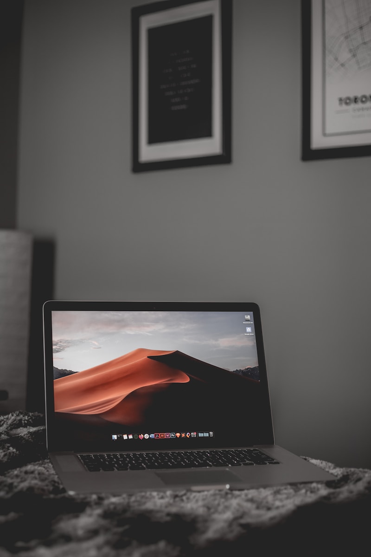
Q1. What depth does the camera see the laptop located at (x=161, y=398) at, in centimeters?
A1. 110.8 centimeters

